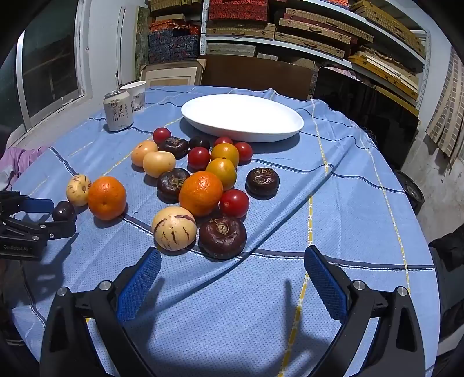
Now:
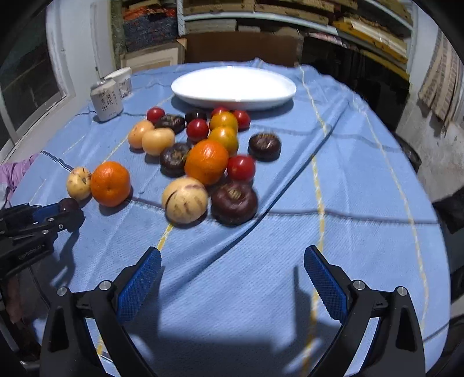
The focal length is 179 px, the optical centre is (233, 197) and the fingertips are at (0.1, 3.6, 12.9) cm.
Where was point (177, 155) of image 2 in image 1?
[174, 182]
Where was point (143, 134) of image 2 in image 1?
[145, 155]
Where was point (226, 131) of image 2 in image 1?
[225, 163]
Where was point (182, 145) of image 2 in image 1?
[180, 172]
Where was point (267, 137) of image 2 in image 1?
[266, 174]
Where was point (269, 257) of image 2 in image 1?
[248, 295]
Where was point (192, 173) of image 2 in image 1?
[184, 203]
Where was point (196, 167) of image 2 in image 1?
[188, 198]
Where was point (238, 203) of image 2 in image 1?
[224, 240]
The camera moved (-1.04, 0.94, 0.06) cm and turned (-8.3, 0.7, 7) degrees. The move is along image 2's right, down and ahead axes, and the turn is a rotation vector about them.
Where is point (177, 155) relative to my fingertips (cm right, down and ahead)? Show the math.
Match in image 1: (174, 182)
Lens distortion: small
Corrected for the turn = (174, 182) rotated by (8.3, -0.7, -7) degrees = (167, 163)
Shift in x = 167 - 177 = -10 px
Pixels from centre = 167 - 233 = -66 px
Depth = (focal length · move right - pixels from centre · move ahead) / shift = (179 · (-1.04) - (-66) · 0.06) / (-10) = (-186.16 - (-3.96)) / (-10) = -182.2 / (-10) = 18.2 cm
Right of the camera ≈ -6.0 cm
Down from the camera ≈ -4.5 cm
From the fingertips = (right, down, depth) - fingertips = (-6.0, -4.5, 18.2) - (0.1, 3.6, 12.9) = (-6.1, -8.1, 5.3) cm
If I closed now, would that point be between the fingertips? no
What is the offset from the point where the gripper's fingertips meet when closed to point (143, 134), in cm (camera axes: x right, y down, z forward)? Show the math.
Match in image 1: (145, 155)
Lens distortion: too large to triangulate
Estimated depth ≈ 19.3 cm
Right of the camera ≈ -11.1 cm
Down from the camera ≈ -7.8 cm
From the fingertips = (right, down, depth) - fingertips = (-11.1, -7.8, 19.3) - (0.1, 3.6, 12.9) = (-11.2, -11.4, 6.4) cm
If I closed now, would that point be between the fingertips? no
